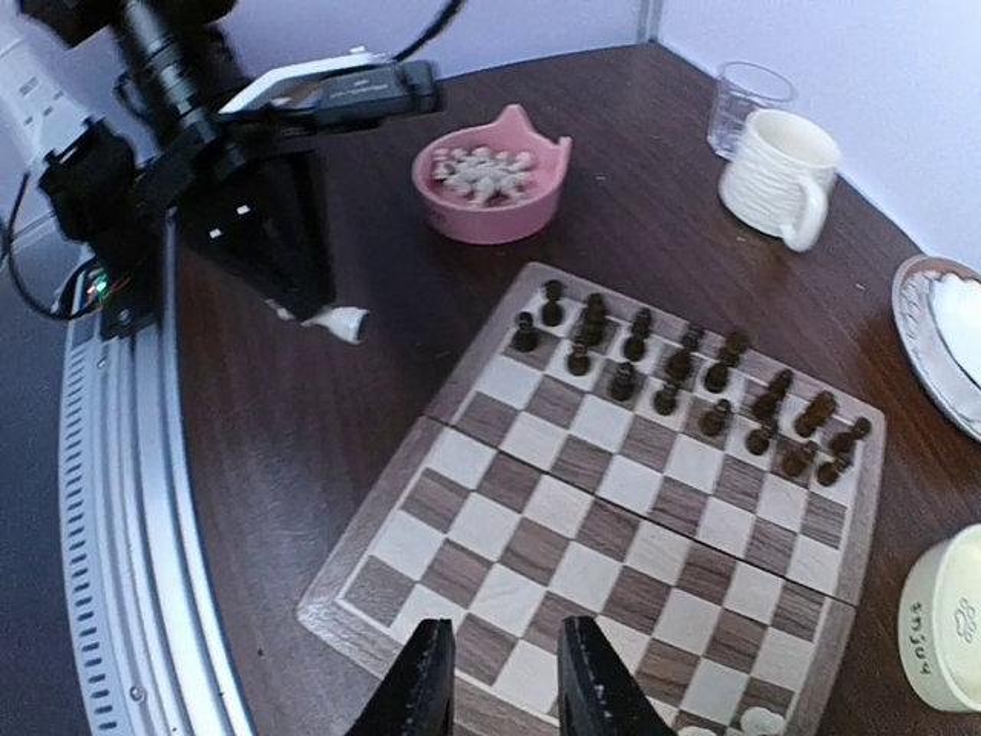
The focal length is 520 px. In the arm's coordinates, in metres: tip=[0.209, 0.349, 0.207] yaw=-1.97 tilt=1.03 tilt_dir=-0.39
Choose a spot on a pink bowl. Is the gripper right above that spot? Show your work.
Pink bowl: at (498, 223)
Going straight down, the gripper lands at: (515, 667)
Offset right in the picture ≈ -0.004 m
Offset up in the picture ≈ 0.315 m
Picture right, in the arm's axes = (cos(yaw), sin(yaw)) = (cos(-1.97), sin(-1.97)) = (-0.389, -0.921)
Picture up, in the arm's axes = (-sin(yaw), cos(yaw)) = (0.921, -0.389)
Move = offset right × picture right + offset up × picture up = -0.004 × (-0.389, -0.921) + 0.315 × (0.921, -0.389) = (0.292, -0.119) m
New position = tip + move = (0.209, 0.349) + (0.292, -0.119) = (0.501, 0.230) m
Distance to move = √(0.292² + (-0.119)²) = 0.315 m
Lined up (within 0.02 m)? 0.315 ≥ 0.02, so no
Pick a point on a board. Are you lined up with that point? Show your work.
Board: at (540, 502)
Going straight down, the gripper lands at: (515, 667)
Offset right in the picture ≈ 0.015 m
Offset up in the picture ≈ 0.090 m
Picture right, in the arm's axes = (cos(yaw), sin(yaw)) = (cos(-1.97), sin(-1.97)) = (-0.389, -0.921)
Picture up, in the arm's axes = (-sin(yaw), cos(yaw)) = (0.921, -0.389)
Move = offset right × picture right + offset up × picture up = 0.015 × (-0.389, -0.921) + 0.090 × (0.921, -0.389) = (0.077, -0.049) m
New position = tip + move = (0.209, 0.349) + (0.077, -0.049) = (0.286, 0.300) m
Distance to move = √(0.077² + (-0.049)²) = 0.091 m
Lined up (within 0.02 m)? 0.091 ≥ 0.02, so no
